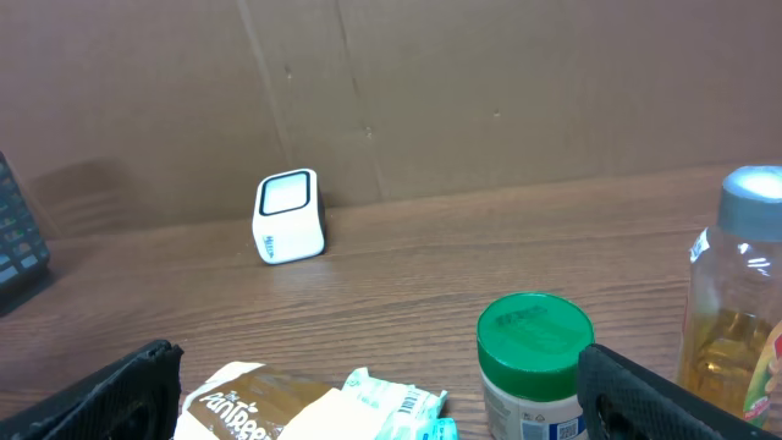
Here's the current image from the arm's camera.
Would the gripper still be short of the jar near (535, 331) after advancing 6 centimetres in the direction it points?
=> Yes
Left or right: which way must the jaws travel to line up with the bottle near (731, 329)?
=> Right
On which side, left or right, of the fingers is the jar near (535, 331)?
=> Right
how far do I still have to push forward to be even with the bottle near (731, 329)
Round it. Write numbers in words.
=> Eight centimetres
